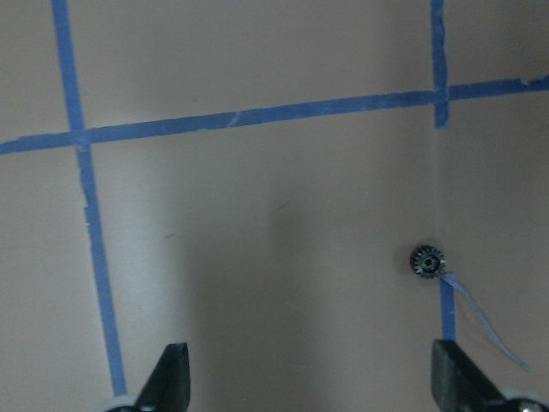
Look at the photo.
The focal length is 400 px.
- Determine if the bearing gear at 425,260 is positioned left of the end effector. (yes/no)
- no
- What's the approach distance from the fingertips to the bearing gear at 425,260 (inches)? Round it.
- about 5 inches
